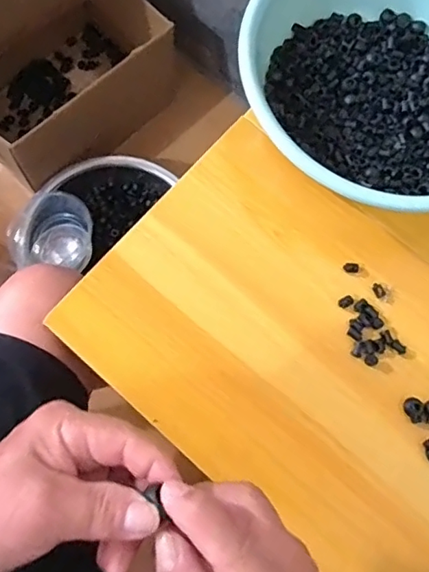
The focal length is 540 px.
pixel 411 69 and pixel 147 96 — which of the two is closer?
pixel 411 69

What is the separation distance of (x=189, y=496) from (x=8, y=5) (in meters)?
1.013

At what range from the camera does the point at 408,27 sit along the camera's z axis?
1.911 feet

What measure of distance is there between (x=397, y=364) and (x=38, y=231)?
0.688 m

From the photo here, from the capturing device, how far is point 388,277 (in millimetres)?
541

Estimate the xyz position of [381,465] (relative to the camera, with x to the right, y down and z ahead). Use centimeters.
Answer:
(15.3, 16.1, 51.1)

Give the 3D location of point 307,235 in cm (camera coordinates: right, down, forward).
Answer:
(9.7, -5.5, 55.1)

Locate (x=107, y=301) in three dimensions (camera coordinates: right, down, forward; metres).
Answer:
(-0.101, 0.011, 0.515)

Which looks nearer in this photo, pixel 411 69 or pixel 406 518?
pixel 406 518

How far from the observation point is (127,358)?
1.673ft

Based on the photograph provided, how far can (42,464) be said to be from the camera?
0.917 ft

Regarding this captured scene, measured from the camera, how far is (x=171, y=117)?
1125mm

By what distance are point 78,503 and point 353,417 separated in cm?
30.9

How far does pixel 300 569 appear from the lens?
0.281 m

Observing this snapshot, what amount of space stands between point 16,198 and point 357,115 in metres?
0.758

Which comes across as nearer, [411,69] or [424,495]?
[424,495]

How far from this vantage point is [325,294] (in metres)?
0.534

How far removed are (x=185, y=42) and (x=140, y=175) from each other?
0.289m

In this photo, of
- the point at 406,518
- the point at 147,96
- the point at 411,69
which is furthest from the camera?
the point at 147,96

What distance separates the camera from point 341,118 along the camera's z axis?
55.9cm

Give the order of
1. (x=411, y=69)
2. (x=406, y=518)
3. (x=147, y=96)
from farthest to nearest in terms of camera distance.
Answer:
1. (x=147, y=96)
2. (x=411, y=69)
3. (x=406, y=518)

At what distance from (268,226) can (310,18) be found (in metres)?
0.246

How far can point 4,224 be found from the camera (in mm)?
1075
